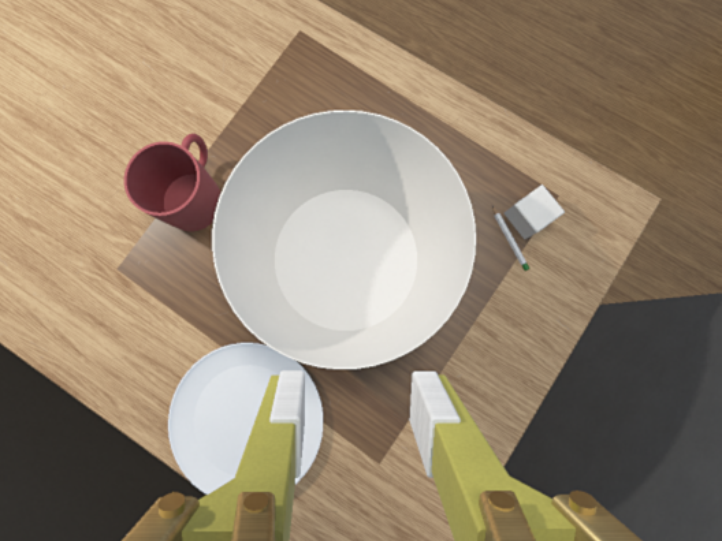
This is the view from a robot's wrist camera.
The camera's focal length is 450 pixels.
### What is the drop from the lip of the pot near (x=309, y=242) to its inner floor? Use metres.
0.150

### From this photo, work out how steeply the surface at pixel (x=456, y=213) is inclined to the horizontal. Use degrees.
83

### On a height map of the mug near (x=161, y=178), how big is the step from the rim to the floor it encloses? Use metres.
0.093

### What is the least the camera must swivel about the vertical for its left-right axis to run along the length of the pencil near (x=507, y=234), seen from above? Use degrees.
64

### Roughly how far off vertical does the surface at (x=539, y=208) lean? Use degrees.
90

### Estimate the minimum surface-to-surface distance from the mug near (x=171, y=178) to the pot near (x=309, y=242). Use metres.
0.054

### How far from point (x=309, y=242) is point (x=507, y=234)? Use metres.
0.251

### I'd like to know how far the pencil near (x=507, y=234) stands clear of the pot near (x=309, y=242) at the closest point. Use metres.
0.099

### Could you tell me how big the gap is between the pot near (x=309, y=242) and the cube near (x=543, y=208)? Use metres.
0.101

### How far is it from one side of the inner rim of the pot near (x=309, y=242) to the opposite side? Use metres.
0.247

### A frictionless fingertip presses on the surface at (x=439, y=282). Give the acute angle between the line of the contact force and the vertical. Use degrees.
76

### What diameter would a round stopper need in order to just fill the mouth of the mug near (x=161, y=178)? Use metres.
0.079

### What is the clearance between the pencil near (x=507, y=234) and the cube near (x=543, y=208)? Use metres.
0.006

